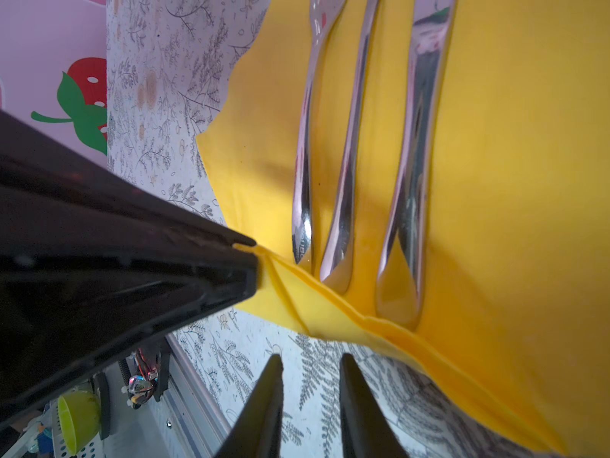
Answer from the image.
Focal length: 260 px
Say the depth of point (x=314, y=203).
12.2 cm
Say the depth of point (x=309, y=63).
11.5 cm
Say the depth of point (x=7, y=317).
6.6 cm
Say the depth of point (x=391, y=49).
9.2 cm
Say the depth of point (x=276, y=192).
14.1 cm
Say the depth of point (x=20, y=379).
6.4 cm
